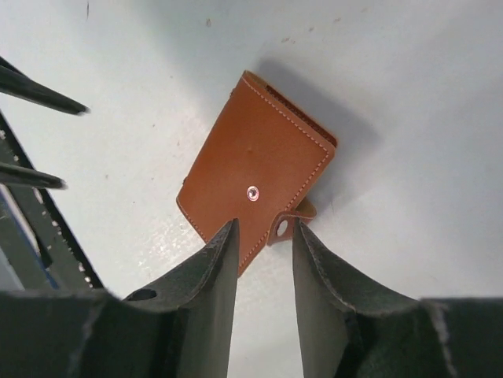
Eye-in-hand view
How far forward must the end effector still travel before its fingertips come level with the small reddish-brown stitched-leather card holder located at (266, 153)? Approximately 5.6 centimeters.
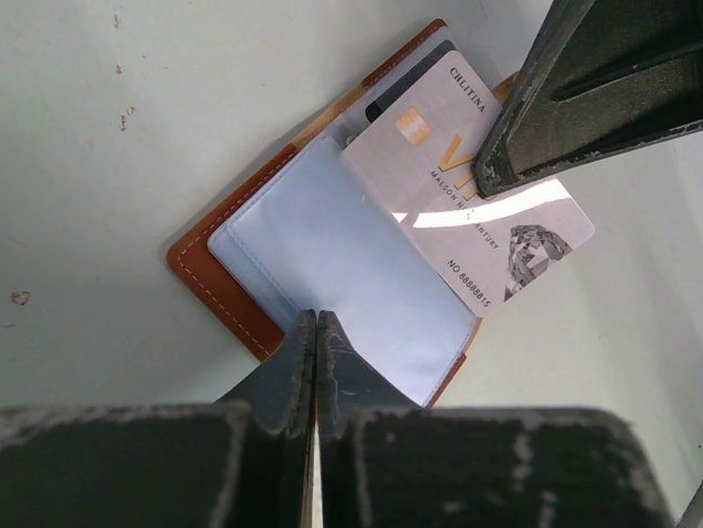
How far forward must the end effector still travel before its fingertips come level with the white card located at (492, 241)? Approximately 3.7 centimeters.
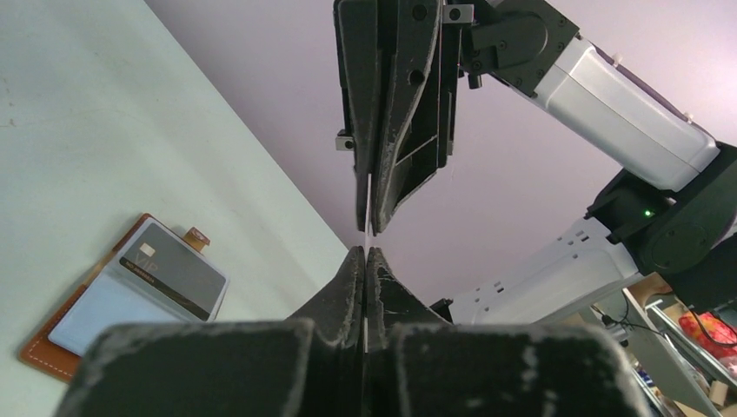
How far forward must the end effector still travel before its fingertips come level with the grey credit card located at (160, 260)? Approximately 8.6 centimeters.
